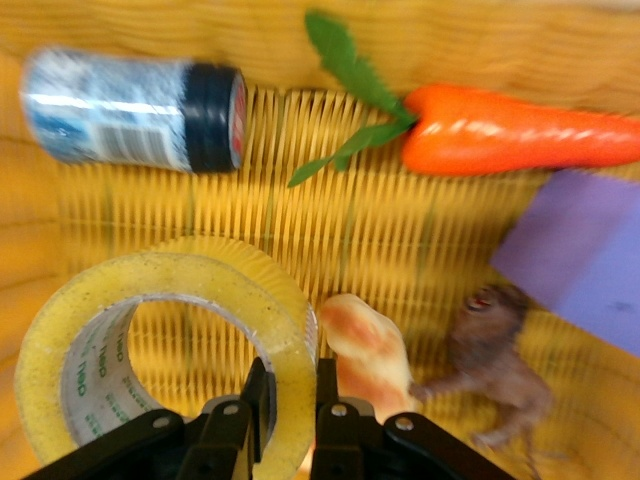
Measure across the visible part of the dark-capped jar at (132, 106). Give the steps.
Physical size: about 4.2 cm
Opposite edges: (128, 163), (137, 59)
Apparent size = sqrt((137 - 128)^2 + (163 - 59)^2) = 104 px
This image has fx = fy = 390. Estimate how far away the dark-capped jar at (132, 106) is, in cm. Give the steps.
Distance from the camera = focal length * physical size / apparent size = 390 * 4.2 / 104 = 15.8 cm
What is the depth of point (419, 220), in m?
0.215
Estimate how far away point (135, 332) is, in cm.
23.4
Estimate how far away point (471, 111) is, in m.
0.166
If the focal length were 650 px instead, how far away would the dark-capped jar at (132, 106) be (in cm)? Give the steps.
Distance from the camera = focal length * physical size / apparent size = 650 * 4.2 / 104 = 26.2 cm
